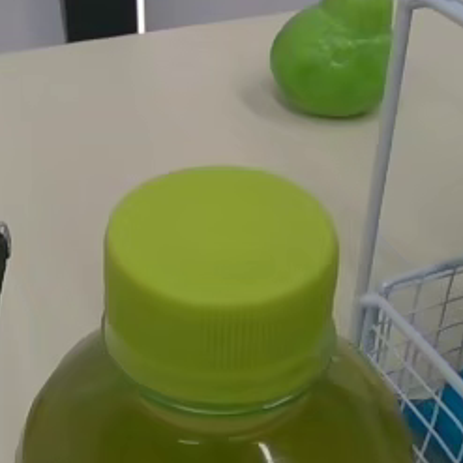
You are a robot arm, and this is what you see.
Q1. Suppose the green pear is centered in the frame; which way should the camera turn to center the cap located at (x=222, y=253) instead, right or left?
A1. left

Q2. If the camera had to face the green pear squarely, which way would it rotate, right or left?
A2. right

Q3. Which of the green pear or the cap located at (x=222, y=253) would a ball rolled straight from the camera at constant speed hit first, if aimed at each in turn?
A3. the cap

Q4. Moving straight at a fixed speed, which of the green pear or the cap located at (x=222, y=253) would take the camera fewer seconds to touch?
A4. the cap

